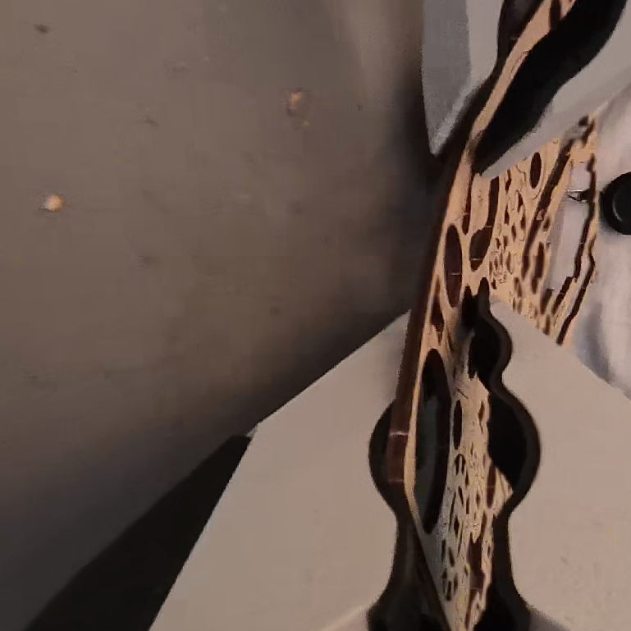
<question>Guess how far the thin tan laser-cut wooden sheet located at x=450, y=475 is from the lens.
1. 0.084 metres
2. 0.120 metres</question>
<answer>2.</answer>
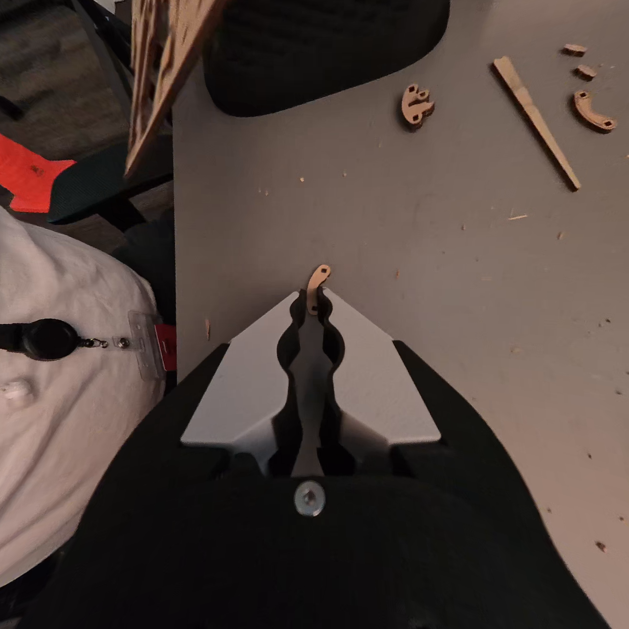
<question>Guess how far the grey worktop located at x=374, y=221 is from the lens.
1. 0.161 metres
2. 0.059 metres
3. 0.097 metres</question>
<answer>1.</answer>
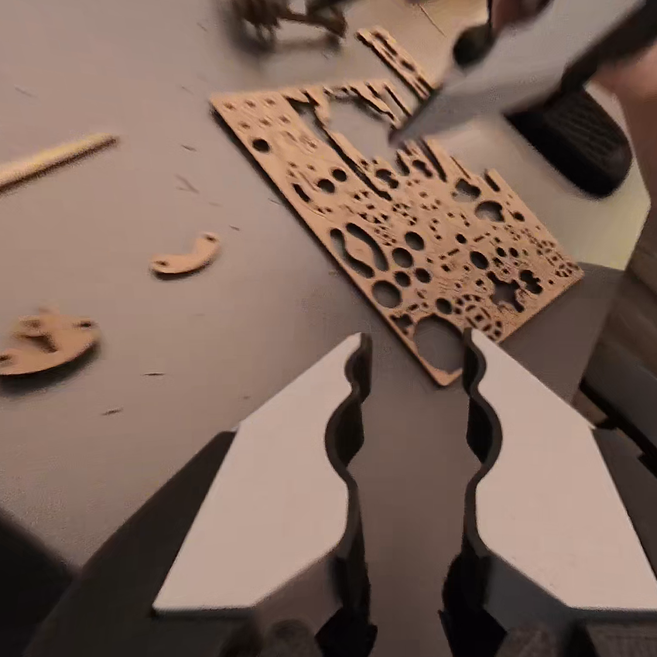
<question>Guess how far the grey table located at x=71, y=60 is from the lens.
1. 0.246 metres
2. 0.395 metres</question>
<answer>1.</answer>
